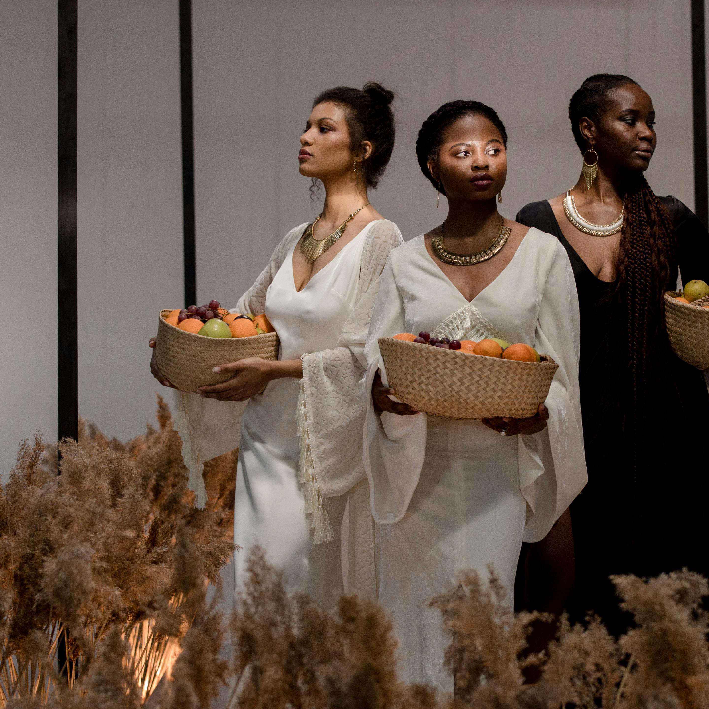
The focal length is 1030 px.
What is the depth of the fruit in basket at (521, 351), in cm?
252.7
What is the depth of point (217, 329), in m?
3.139
